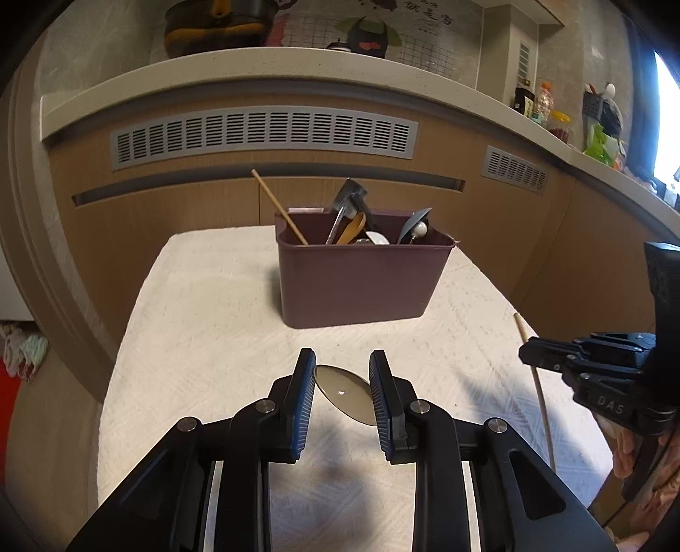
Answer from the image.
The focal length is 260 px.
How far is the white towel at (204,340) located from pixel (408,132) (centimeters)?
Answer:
48.1
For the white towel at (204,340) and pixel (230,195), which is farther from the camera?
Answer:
pixel (230,195)
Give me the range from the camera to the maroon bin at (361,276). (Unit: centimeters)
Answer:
25.6
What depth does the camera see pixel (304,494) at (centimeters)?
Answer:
14.8
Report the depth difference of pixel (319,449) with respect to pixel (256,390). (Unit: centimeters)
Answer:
-3.5
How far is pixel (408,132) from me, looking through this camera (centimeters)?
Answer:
42.5
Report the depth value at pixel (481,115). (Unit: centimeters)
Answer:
39.4
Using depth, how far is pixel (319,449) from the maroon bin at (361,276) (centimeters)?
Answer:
16.4
